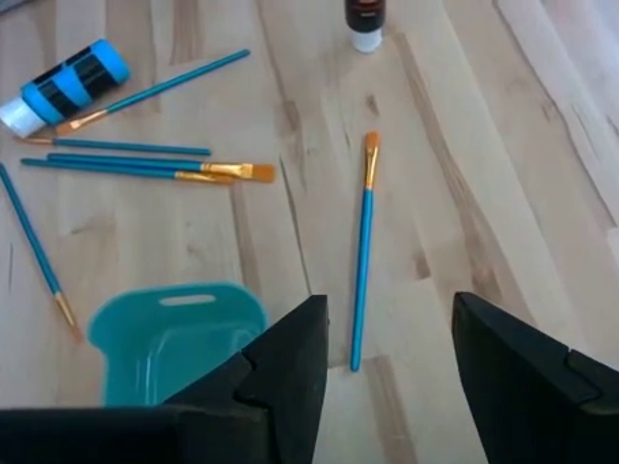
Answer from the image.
If a printed copy of the photo were rotated by 180 degrees once, where would the blue paint tube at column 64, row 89 be, right or left? right
If the camera pans left, does the blue paint tube leave the frame earlier or later than whatever is at the centre right now? later
